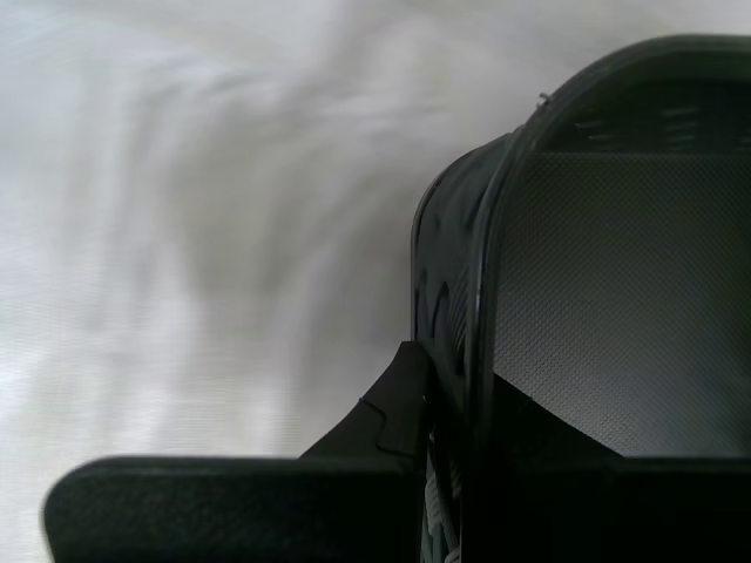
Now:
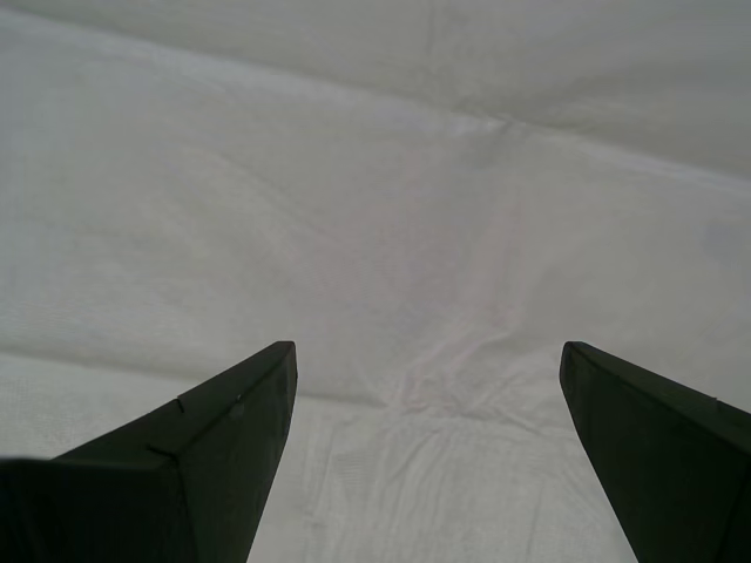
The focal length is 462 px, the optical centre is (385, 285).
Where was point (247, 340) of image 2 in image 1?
out of view
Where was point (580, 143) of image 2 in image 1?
out of view
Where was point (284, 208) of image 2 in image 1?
out of view
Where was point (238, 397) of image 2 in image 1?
on the gripper
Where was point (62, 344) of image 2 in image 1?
out of view
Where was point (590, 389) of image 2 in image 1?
on the gripper
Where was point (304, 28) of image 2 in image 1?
out of view
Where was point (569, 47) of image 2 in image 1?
out of view
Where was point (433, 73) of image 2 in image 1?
out of view
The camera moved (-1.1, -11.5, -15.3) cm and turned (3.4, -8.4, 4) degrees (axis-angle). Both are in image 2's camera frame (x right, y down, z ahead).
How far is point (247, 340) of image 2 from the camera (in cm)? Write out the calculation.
In image 1: out of view, so can't triangulate
Estimated depth ≈ 26.5 cm
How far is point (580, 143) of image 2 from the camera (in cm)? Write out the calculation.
In image 1: out of view, so can't triangulate
Estimated depth ≈ 27.8 cm
